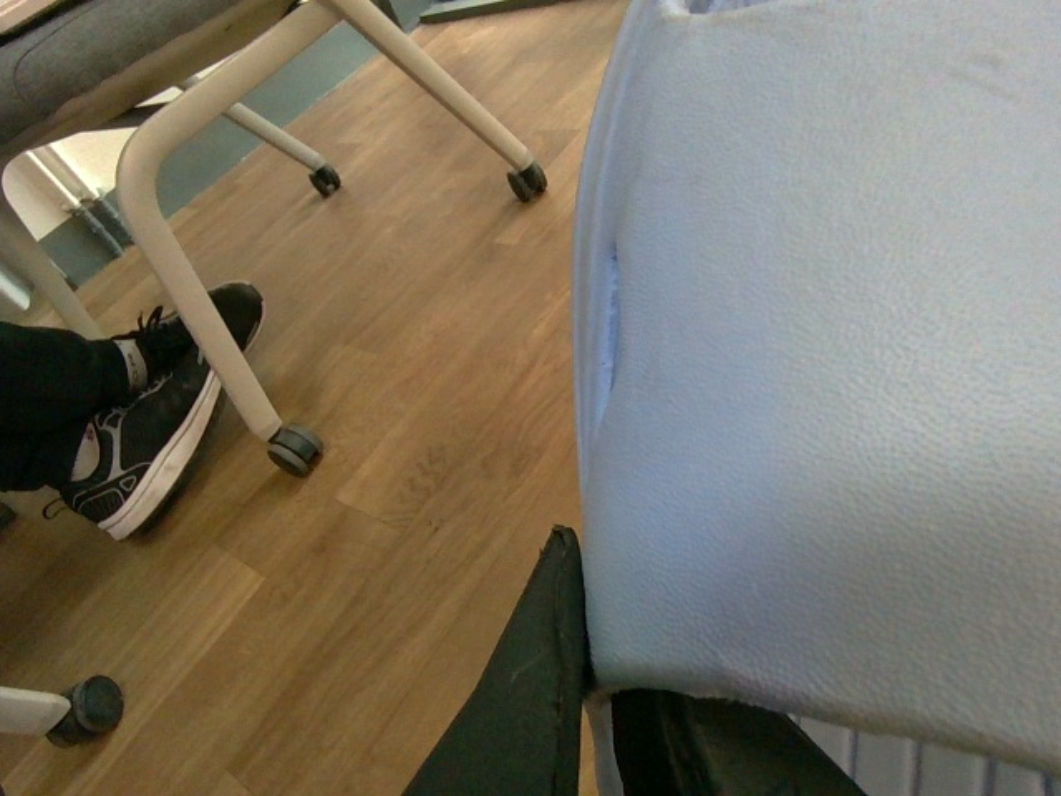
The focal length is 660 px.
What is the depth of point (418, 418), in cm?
78.7
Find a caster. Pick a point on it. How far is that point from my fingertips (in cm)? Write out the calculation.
Where the fingertips would meet: at (587, 546), depth ≈ 10.2 cm
Caster: at (295, 448), depth ≈ 78.1 cm
Ahead = object depth - fingertip depth = 78.1 - 10.2 = 67.9 cm
Right of the fingertips ≈ -28.5 cm
Down from the fingertips ≈ 2.7 cm
Total distance = √(ahead² + right² + down²) = √(67.9² + (-28.5)² + 2.7²) = 73.7 cm
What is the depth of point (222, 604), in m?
0.709
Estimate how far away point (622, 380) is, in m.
0.077
